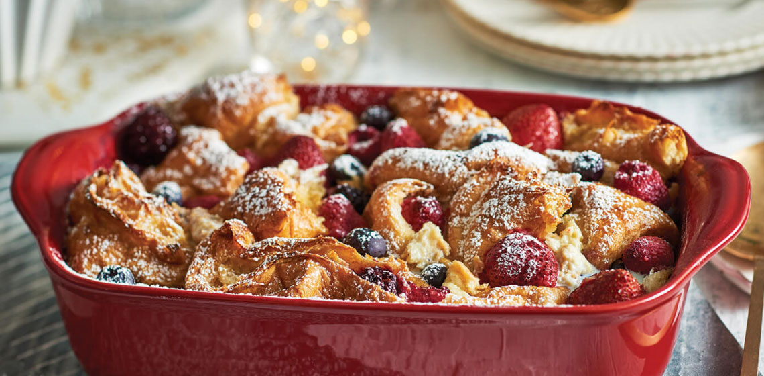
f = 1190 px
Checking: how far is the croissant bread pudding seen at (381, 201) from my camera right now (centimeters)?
43.1
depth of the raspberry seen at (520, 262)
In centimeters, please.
39.4
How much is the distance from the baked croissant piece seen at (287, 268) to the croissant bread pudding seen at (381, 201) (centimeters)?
5.2
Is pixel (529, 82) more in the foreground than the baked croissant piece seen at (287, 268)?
no
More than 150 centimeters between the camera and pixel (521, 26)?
no
